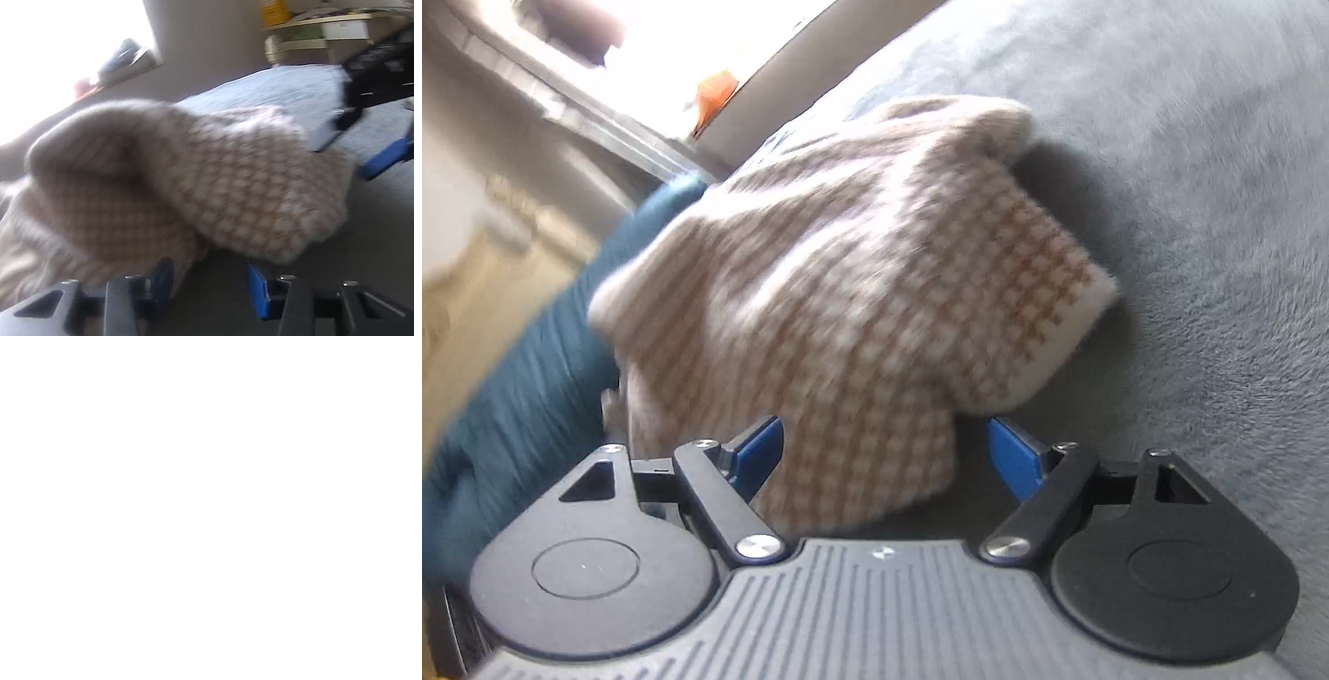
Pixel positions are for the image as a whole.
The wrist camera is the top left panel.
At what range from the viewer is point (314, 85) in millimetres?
768

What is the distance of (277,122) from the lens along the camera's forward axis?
325 millimetres

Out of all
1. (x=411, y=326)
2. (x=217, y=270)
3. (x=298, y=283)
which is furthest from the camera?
(x=217, y=270)

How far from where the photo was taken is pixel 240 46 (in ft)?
6.042

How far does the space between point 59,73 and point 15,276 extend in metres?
2.136

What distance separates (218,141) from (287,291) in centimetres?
19.9

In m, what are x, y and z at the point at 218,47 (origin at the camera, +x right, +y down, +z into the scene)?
(0.075, -0.792, 1.801)

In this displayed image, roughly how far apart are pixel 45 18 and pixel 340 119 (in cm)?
244.6

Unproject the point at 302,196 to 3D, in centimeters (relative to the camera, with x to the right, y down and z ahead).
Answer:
(8.3, 2.4, 24.2)

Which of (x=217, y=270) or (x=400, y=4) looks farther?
(x=400, y=4)

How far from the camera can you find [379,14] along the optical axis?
1156 millimetres

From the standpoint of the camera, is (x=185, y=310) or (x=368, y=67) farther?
(x=185, y=310)

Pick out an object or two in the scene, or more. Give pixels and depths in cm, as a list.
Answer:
- beige-and-white checked knit sweater (191, 179): 26.5 cm
- desk (331, 27): 146.0 cm
- grey bed cover (401, 265): 19.6 cm

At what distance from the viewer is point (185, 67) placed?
1762mm

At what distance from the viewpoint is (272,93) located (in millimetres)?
798

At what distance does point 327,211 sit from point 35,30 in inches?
96.60

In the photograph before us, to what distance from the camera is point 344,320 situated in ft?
0.253

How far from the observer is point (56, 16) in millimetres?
1870
